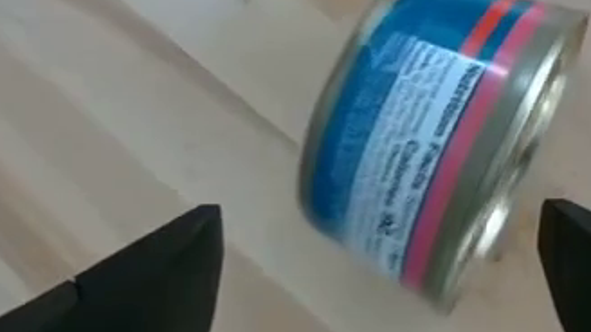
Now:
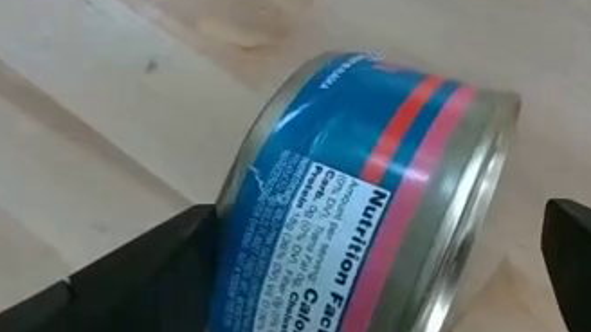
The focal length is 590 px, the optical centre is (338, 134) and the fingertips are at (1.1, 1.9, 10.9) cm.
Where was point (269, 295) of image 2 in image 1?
[374, 147]
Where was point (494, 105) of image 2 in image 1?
[564, 20]
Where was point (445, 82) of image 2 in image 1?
out of view
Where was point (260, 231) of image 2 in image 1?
[370, 94]
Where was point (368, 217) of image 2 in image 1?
[465, 82]
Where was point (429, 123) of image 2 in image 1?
[509, 27]
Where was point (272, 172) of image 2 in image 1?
[384, 47]
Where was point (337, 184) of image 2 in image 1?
[440, 58]
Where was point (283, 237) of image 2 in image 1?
[391, 97]
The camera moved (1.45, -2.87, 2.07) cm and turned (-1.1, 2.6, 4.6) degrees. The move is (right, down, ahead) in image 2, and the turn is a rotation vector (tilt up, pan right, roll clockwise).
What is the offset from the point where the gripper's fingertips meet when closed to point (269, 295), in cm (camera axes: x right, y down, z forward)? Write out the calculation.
In image 1: (374, 147)
Lens distortion: small
Without the rotation = (374, 147) rotated by (1.1, -2.6, -4.6) degrees = (348, 134)
Parallax in y = 134 - 295 = -161 px
Pixels from centre = 134 - 134 = 0 px
Depth = (focal length × move down - pixels from centre × move ahead) / parallax = (590 × (-2.87) - 0 × 2.07) / (-161) = (-1693.3 - 0) / (-161) = -1693.3 / (-161) = 10.5 cm
Right of the camera = (x - centre x) × depth / focal length = (269 - 338) × 10.5 / 590 = -1.2 cm
Down from the camera = (y - centre y) × depth / focal length = (295 - 134) × 10.5 / 590 = 2.9 cm
From the fingertips = (right, down, depth) - fingertips = (-1.2, 2.9, 10.5) - (1.1, 1.9, 10.9) = (-2.3, 1.0, -0.4) cm
Is that point where the fingertips would close? maybe
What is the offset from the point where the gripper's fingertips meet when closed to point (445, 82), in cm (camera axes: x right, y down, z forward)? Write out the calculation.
In image 1: out of view, so can't triangulate
Depth by eye ≈ 12.0 cm
Right of the camera = (x - centre x) × depth / focal length = (445 - 338) × 12.0 / 590 = 2.2 cm
Down from the camera = (y - centre y) × depth / focal length = (82 - 134) × 12.0 / 590 = -1.1 cm
From the fingertips = (right, down, depth) - fingertips = (2.2, -1.1, 12.0) - (1.1, 1.9, 10.9) = (1.1, -3.0, 1.1) cm
Is that point where the fingertips would close? no
